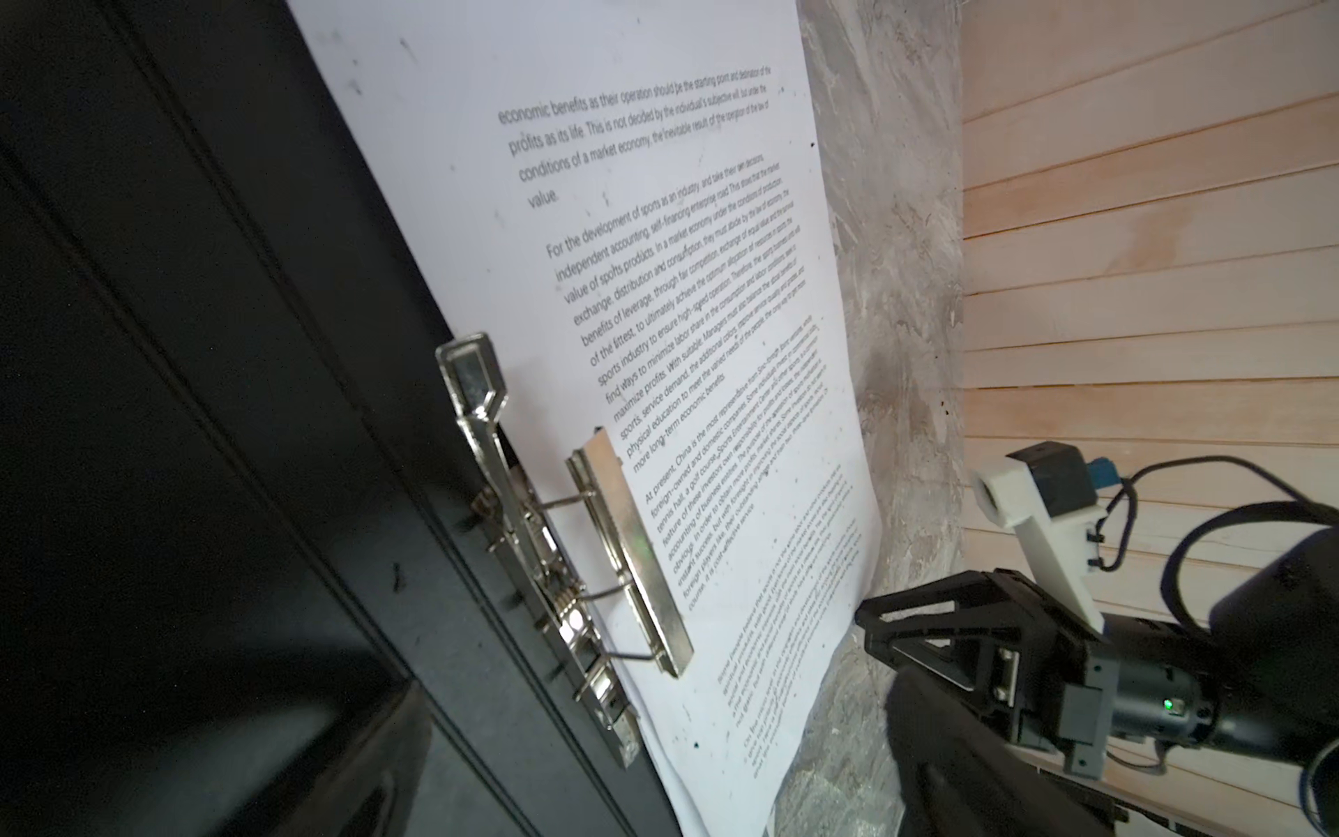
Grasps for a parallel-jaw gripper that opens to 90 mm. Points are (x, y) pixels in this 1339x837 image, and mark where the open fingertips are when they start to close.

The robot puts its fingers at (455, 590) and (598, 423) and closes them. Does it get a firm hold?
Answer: Yes

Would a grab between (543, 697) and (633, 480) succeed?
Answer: Yes

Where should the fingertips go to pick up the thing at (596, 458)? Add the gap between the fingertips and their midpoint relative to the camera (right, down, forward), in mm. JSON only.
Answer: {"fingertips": [[443, 638], [635, 465]], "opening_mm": 63, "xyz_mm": [-25, 25, 117]}

